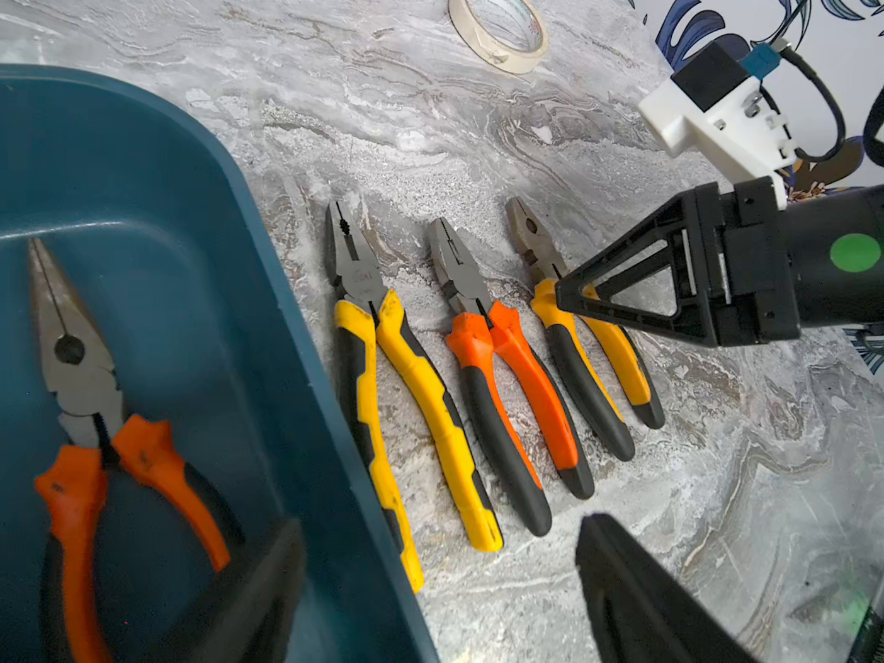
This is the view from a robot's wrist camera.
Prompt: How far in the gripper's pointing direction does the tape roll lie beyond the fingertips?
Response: Approximately 335 millimeters.

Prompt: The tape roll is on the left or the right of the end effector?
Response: Right.

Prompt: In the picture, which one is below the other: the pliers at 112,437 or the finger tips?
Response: The finger tips.

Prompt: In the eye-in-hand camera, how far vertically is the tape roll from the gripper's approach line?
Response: 108 millimeters up.

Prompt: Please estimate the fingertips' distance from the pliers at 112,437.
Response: Approximately 121 millimeters.

